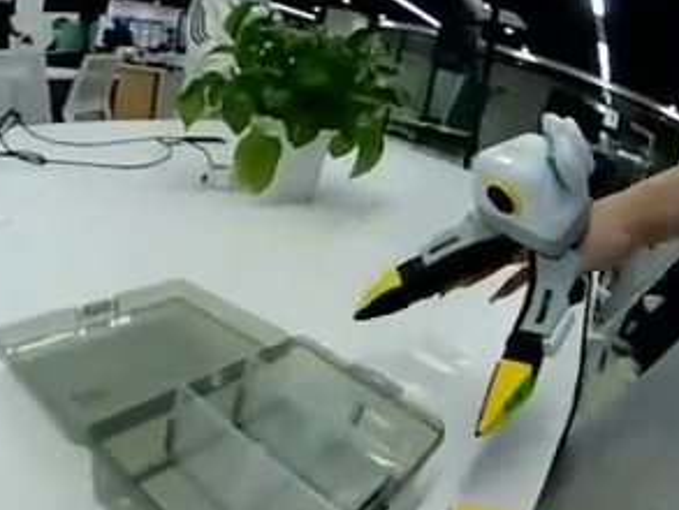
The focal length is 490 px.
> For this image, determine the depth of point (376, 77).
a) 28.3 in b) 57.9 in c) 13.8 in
a
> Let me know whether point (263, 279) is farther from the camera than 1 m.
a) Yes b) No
b
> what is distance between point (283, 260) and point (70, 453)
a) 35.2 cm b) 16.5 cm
a
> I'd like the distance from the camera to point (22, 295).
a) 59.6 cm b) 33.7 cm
b
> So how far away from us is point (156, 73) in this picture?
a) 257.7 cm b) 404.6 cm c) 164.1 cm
b
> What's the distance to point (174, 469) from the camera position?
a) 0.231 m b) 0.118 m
a
